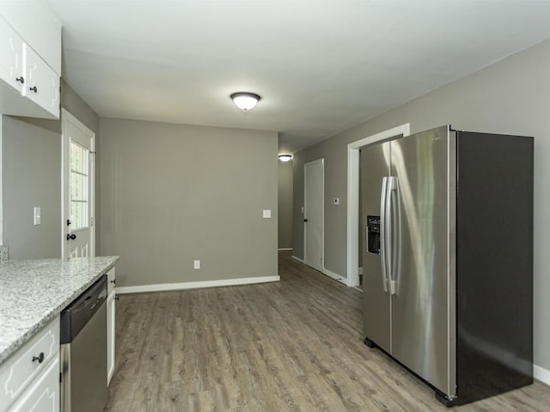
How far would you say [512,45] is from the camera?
232 centimetres

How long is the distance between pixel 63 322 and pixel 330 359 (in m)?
2.04

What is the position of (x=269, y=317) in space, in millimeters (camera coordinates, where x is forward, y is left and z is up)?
(3599, 61, -1257)

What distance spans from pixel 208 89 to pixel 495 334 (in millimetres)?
3203

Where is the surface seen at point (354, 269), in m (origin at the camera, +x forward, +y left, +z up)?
(4.91, -1.23, -0.98)

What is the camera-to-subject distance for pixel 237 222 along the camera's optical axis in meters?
5.03

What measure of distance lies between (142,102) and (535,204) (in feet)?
12.9

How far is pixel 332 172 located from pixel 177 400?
417 centimetres

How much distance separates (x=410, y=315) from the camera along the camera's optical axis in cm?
232

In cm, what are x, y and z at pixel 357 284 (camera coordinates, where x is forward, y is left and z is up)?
(497, -129, -122)

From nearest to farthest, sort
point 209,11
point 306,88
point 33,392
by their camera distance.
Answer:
point 33,392, point 209,11, point 306,88

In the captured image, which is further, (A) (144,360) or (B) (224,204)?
(B) (224,204)

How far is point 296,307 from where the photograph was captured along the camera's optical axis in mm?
3951

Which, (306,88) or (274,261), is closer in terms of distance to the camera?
(306,88)

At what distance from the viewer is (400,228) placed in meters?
2.39

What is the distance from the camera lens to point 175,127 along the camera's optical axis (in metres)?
4.72

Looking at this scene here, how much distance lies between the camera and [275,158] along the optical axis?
5.17 meters

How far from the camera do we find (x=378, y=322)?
2.69m

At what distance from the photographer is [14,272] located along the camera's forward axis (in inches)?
70.3

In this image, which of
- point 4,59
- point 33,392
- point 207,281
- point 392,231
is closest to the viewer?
point 33,392

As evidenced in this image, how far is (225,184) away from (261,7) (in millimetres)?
3248

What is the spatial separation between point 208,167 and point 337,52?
289cm

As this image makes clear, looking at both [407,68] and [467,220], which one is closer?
[467,220]
